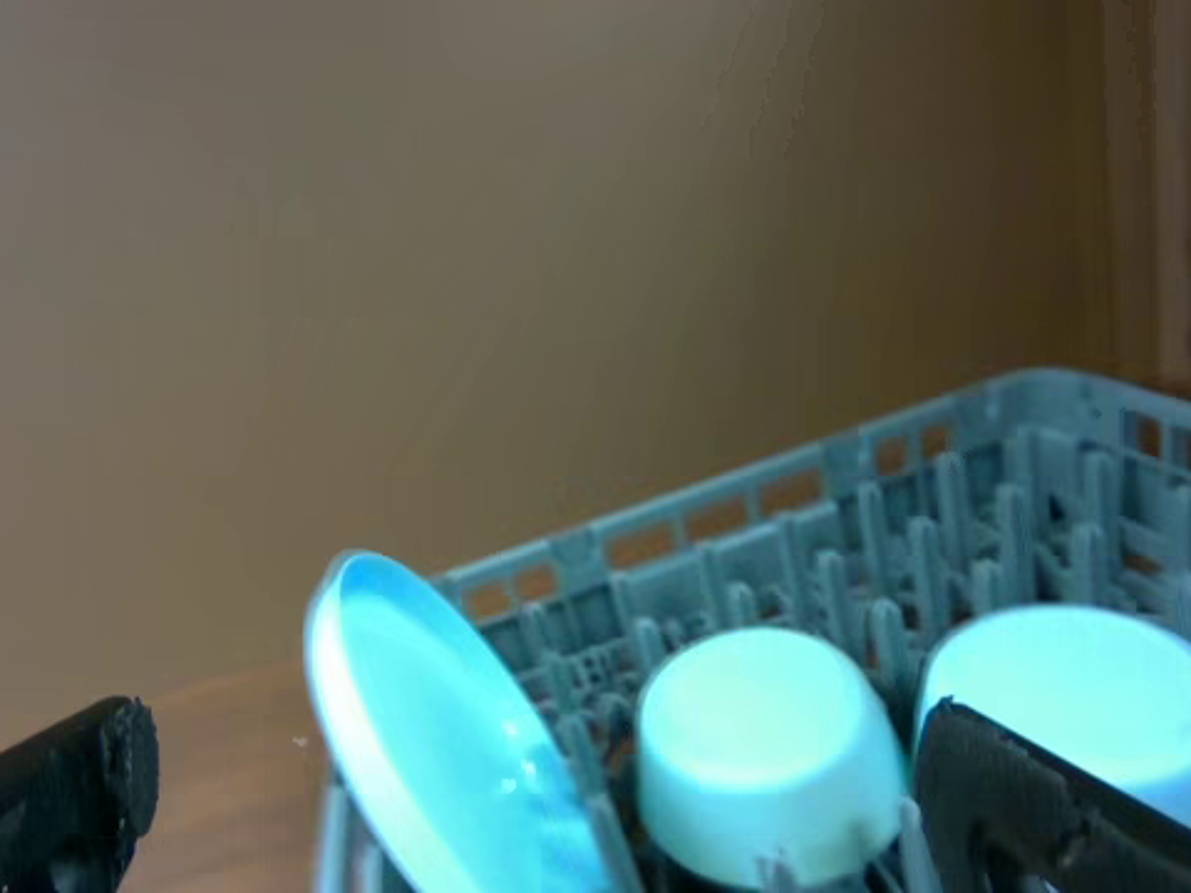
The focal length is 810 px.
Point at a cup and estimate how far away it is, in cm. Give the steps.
Pixel: (770, 772)
Edge pixels: (638, 757), (899, 757)
Size in pixels = 899 − 638 = 261 px
Physical size ≈ 10.5 cm
Depth = focal length × physical size ÷ size in pixels = 810 × 10.5 ÷ 261 = 32.6 cm
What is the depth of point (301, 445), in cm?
63.0
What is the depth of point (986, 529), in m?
0.521
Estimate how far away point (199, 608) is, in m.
0.665
